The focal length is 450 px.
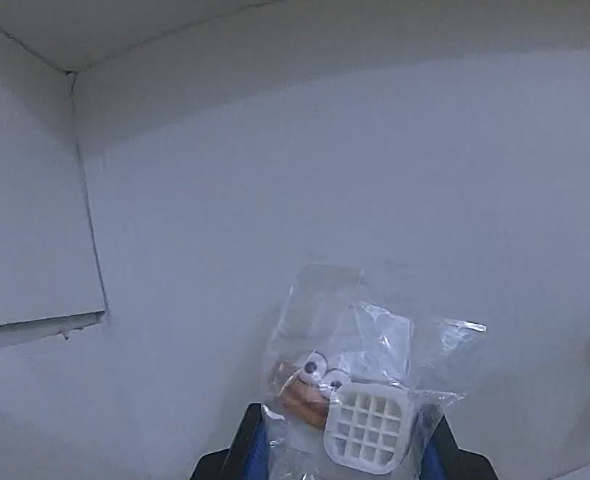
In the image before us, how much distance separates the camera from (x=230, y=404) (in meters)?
0.155

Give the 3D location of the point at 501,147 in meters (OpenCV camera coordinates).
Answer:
(0.075, -0.036, 0.151)

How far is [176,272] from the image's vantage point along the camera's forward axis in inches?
6.43

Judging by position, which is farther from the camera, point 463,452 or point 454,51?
point 454,51

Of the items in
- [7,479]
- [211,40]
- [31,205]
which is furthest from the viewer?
[211,40]

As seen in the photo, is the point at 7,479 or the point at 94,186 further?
the point at 94,186

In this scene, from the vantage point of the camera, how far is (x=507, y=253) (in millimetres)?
148

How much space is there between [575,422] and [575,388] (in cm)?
1.3

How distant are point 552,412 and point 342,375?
92 mm

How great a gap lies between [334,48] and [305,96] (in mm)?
23

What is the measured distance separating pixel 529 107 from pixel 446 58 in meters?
0.037

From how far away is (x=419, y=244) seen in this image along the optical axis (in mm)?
152

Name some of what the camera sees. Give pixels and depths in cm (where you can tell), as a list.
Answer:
- white cardboard box (348, 152): 15.8 cm
- clear plastic bag (348, 385)

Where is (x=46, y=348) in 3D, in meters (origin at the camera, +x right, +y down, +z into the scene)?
(-0.084, 0.033, 0.130)

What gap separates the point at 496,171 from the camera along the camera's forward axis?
0.151m

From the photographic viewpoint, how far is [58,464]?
11.4cm

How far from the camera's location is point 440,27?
158 mm

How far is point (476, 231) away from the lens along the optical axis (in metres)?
0.150
